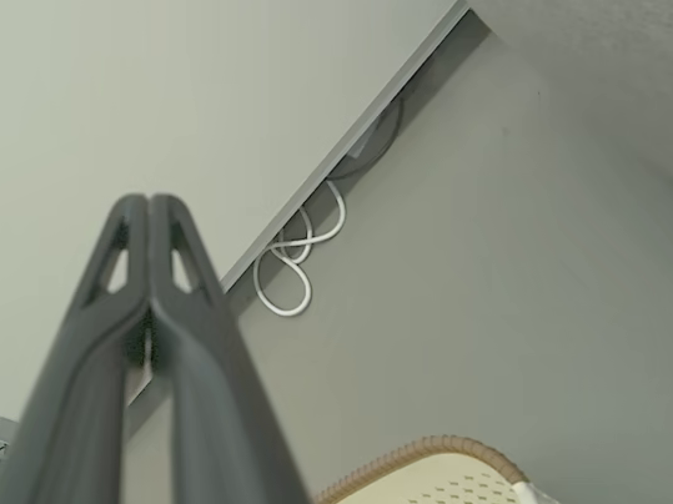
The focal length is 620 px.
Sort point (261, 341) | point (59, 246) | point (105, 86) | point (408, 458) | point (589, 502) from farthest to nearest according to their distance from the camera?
1. point (261, 341)
2. point (59, 246)
3. point (105, 86)
4. point (589, 502)
5. point (408, 458)

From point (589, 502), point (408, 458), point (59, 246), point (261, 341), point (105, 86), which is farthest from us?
point (261, 341)

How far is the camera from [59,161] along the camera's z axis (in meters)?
0.703

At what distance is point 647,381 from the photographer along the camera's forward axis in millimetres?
560

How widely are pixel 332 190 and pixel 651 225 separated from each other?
0.420 meters

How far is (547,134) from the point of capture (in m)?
0.717

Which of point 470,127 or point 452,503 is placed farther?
point 470,127

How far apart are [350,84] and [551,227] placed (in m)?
0.285

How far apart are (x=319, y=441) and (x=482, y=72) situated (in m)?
0.491

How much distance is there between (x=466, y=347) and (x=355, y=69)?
0.348 m

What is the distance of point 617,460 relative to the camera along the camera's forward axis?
549mm

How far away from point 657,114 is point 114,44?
1.766 feet

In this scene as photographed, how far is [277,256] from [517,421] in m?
0.435

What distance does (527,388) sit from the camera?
0.621 metres

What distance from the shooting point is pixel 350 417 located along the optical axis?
2.445 feet

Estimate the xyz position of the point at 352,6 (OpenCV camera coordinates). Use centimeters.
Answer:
(2.2, -28.9, 73.0)

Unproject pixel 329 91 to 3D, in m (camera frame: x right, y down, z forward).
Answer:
(-0.008, -0.202, 0.784)

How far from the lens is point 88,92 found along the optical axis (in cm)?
66.6

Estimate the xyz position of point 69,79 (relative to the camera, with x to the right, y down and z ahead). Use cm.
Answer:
(-30.3, -20.0, 64.9)

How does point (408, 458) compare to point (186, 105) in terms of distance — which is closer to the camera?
point (408, 458)

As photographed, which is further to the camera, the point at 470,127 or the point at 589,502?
the point at 470,127

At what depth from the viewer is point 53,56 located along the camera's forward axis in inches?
24.71

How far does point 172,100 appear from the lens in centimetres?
71.2
